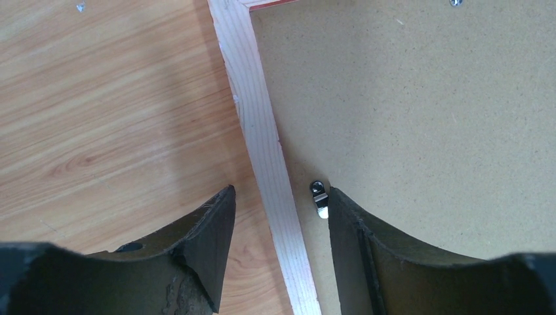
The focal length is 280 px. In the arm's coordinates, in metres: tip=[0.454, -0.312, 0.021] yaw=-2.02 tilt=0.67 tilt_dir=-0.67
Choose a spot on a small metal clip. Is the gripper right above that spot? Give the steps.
Small metal clip: at (317, 186)
Where the gripper would land: (280, 193)
Offset right in the picture ≈ 0.019 m
Offset up in the picture ≈ 0.004 m
Picture right, in the arm's axes = (cos(yaw), sin(yaw)) = (cos(-2.02), sin(-2.02)) = (-0.434, -0.901)
Picture up, in the arm's axes = (-sin(yaw), cos(yaw)) = (0.901, -0.434)
Move = offset right × picture right + offset up × picture up = 0.019 × (-0.434, -0.901) + 0.004 × (0.901, -0.434) = (-0.005, -0.019) m
Goal = tip + move = (0.454, -0.312) + (-0.005, -0.019) = (0.449, -0.331) m
Distance to move = √((-0.005)² + (-0.019)²) = 0.01965 m
Lined up (within 0.02 m)? 0.01965 < 0.02, so yes
